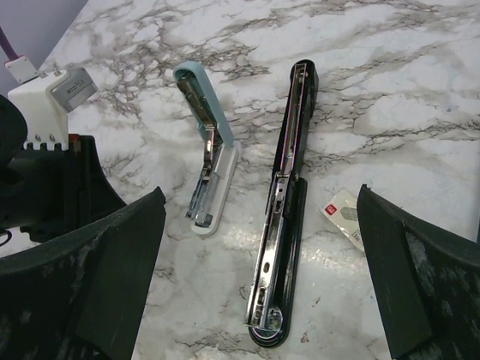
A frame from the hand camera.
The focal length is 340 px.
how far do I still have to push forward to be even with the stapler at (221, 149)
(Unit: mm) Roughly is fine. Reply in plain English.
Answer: About 159 millimeters, forward only.
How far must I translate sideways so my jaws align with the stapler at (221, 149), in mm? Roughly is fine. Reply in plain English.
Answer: Just about 49 millimeters left.
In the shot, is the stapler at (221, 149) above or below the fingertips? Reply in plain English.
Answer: In the shot, the stapler at (221, 149) is above the fingertips.
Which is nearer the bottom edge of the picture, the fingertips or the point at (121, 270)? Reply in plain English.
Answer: The point at (121, 270) is nearer the bottom of the picture than the fingertips.
